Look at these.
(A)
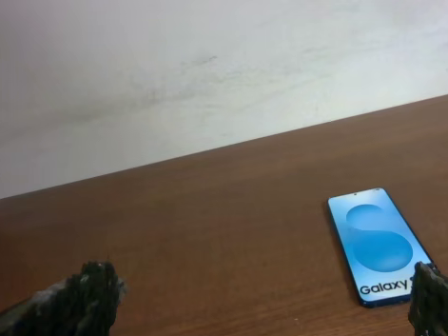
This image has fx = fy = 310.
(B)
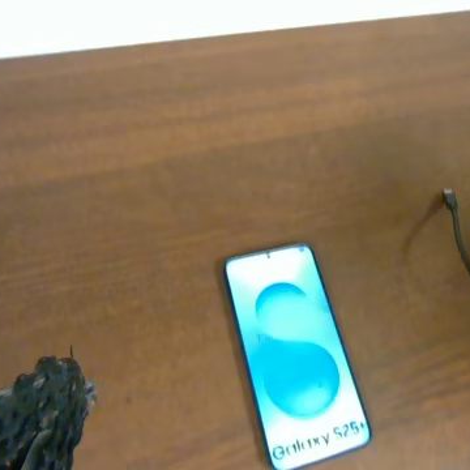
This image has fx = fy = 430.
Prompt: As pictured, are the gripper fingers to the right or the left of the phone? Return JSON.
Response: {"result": "left"}

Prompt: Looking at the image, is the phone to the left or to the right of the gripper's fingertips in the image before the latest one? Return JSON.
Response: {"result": "right"}

